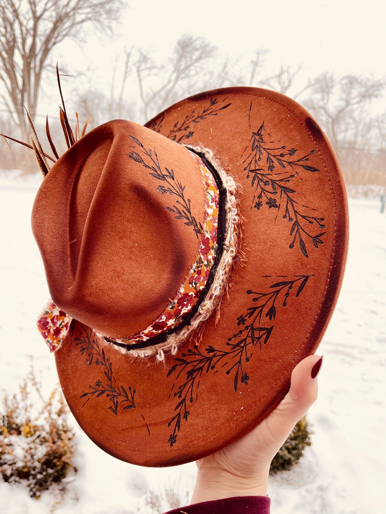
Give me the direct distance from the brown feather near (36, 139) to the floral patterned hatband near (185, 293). 21.0 cm
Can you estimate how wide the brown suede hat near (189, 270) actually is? 35.1 cm
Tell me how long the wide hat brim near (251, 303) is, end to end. 35.3 cm
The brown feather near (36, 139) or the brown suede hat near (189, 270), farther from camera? the brown feather
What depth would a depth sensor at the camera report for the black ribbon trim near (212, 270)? 33.3 cm
